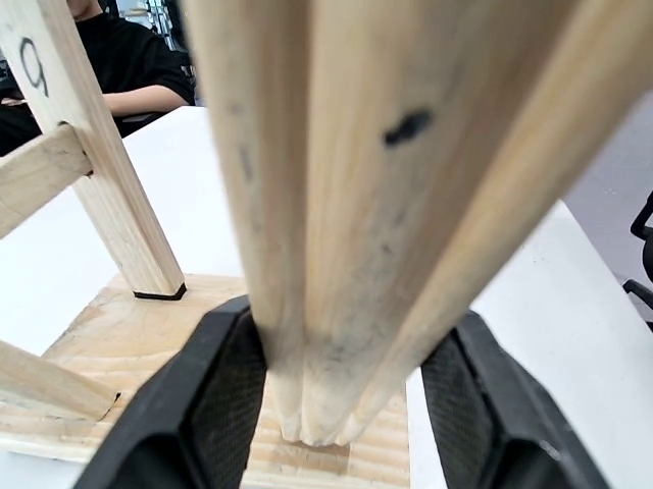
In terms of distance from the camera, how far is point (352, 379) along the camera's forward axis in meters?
0.08

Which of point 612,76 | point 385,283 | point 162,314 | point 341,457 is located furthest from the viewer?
point 162,314

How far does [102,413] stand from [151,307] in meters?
0.08

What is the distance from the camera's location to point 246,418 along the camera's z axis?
0.07 m

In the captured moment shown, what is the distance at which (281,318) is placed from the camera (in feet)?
0.23

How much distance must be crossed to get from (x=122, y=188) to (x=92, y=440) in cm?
13.5

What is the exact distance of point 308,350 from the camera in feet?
0.25

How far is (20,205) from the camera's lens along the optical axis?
0.434 ft

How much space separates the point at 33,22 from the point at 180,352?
164 millimetres

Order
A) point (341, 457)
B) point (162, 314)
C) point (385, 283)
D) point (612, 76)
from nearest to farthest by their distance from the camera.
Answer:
point (612, 76) → point (385, 283) → point (341, 457) → point (162, 314)

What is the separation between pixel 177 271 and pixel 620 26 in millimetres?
245

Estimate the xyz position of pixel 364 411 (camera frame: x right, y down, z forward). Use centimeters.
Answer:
(1.0, 4.8, 10.4)

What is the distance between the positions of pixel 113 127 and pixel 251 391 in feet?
0.55

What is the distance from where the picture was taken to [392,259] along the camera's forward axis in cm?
5.2

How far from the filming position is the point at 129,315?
21.9cm

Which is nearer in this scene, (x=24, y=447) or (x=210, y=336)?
(x=210, y=336)

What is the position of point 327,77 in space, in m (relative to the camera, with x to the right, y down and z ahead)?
(-0.001, -0.023, 0.037)

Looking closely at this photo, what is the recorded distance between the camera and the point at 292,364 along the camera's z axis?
8.3 centimetres

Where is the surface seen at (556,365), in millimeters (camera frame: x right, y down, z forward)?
(159, 71, 223)

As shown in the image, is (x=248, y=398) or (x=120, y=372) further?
(x=120, y=372)

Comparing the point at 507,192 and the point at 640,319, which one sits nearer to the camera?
the point at 507,192

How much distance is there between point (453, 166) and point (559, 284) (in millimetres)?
311

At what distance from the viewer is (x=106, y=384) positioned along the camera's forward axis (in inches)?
7.12
